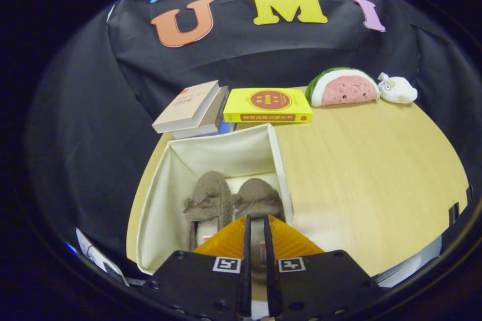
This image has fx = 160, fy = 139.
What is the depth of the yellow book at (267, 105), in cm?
51.2
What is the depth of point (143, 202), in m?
0.322
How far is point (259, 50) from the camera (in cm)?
60.7
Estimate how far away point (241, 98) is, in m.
0.505
